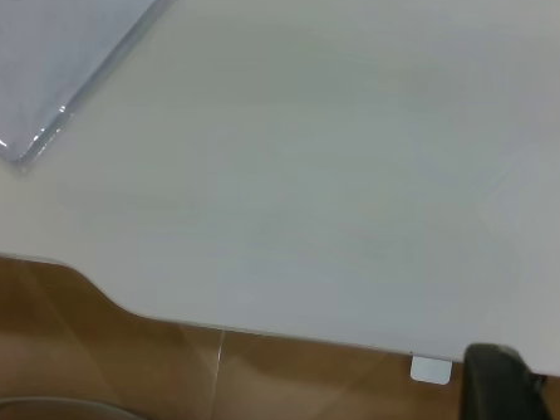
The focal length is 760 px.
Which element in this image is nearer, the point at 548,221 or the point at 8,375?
the point at 548,221

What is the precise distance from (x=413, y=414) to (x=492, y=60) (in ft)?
2.435

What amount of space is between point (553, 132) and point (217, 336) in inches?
29.58

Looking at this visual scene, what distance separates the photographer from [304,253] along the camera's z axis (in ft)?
1.439

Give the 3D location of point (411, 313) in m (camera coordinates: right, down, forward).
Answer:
(0.074, 0.058, 0.430)

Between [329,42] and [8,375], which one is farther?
[8,375]

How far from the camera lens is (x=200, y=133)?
45.4 cm

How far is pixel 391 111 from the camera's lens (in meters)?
0.453

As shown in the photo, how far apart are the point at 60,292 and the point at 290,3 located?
78.8cm

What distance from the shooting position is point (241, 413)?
109.9cm

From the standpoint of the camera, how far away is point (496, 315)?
0.429 m

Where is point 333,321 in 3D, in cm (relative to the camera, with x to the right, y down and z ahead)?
(3.0, 6.3, 43.1)

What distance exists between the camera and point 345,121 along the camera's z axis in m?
0.453

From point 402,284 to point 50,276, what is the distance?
82.2cm

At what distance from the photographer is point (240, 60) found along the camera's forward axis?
0.462 metres

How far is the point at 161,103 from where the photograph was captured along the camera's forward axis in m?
0.458

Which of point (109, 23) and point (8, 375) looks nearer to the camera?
point (109, 23)

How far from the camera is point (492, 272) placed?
0.433 m

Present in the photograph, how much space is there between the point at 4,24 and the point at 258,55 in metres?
0.156

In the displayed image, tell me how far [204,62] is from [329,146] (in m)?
0.093

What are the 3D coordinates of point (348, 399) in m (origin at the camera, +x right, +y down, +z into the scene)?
(0.097, 0.269, 1.097)
